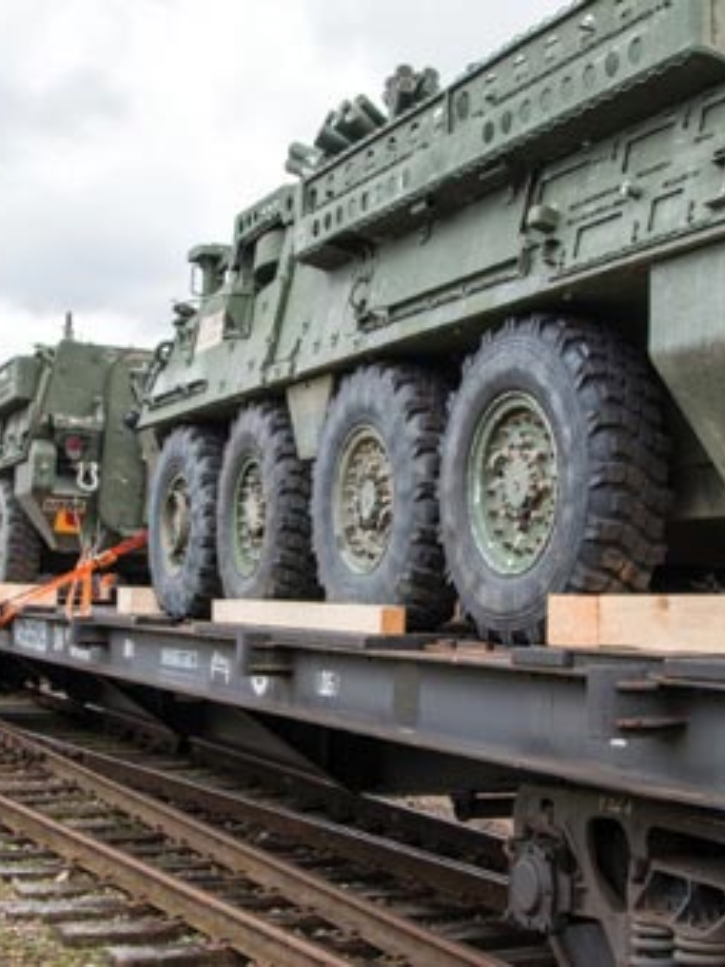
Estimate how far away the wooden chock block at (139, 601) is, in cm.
1004.3
